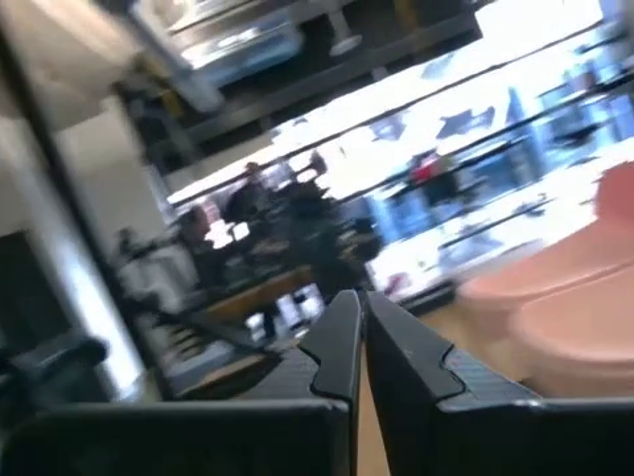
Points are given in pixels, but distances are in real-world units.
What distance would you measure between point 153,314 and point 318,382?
83.3cm

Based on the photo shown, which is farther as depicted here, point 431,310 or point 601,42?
point 601,42

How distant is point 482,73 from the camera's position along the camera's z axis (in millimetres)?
3993

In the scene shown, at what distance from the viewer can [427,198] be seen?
412.6 centimetres

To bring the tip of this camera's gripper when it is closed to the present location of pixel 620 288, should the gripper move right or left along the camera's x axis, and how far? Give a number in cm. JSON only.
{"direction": "right", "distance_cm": 14.0}

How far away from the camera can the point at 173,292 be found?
2.65 metres

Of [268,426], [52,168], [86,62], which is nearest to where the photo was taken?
[268,426]

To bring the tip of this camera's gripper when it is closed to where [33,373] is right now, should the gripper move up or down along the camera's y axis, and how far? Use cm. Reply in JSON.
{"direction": "down", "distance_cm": 21.6}

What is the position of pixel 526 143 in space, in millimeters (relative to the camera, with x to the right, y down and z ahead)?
(2021, -911, 4071)

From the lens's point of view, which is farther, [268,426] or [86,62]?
[86,62]

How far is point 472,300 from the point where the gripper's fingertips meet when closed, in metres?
0.18

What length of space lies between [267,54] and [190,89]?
0.77m

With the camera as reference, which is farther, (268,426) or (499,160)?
(499,160)

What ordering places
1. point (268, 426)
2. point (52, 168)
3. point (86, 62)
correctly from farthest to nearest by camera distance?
point (86, 62)
point (52, 168)
point (268, 426)

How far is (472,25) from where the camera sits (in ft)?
12.83

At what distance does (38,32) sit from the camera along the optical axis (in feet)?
9.13

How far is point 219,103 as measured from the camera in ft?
12.78

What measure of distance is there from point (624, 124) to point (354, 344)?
4940mm

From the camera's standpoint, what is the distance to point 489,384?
0.06 meters

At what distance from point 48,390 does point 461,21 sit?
13.978 feet

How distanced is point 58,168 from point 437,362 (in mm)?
827

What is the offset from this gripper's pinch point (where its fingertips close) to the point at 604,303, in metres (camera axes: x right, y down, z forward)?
(0.124, 0.013, 0.092)

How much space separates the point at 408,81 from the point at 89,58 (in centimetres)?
264.5

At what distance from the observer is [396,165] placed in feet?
13.45

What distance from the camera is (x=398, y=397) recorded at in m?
0.08

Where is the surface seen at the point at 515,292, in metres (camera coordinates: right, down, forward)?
(0.119, 0.033, 0.252)

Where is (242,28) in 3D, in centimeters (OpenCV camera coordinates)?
(-61.1, -172.3, 354.8)
